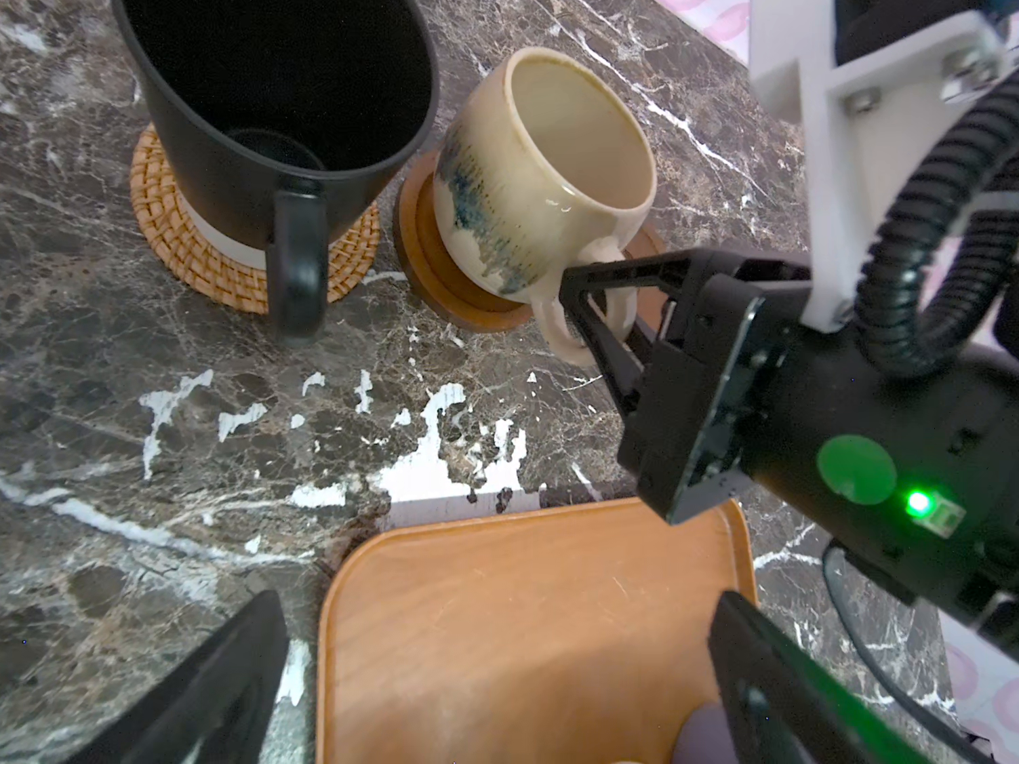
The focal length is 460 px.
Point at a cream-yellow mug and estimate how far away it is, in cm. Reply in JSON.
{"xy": [544, 172], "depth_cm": 17.8}
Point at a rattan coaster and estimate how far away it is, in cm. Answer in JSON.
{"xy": [196, 262], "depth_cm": 19.8}
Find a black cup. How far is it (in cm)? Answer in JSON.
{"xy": [283, 47], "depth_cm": 17.6}
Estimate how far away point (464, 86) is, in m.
0.30
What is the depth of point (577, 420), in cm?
29.8
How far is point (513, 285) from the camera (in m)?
0.21
